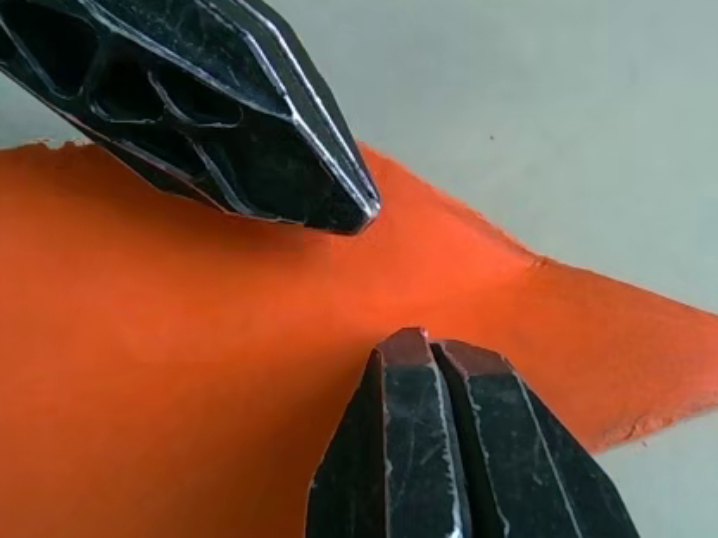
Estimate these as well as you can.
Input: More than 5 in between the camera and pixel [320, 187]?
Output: no
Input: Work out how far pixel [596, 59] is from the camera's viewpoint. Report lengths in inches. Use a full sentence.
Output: The depth of pixel [596, 59] is 6.3 in.
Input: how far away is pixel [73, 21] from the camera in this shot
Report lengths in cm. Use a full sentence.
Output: Along the camera's viewing axis, pixel [73, 21] is 8.4 cm out.
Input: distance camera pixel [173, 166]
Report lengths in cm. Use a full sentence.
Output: Looking through the camera, pixel [173, 166] is about 9.6 cm away.
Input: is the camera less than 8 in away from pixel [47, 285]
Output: yes
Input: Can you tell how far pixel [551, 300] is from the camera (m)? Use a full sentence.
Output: Pixel [551, 300] sits 0.112 m from the camera.
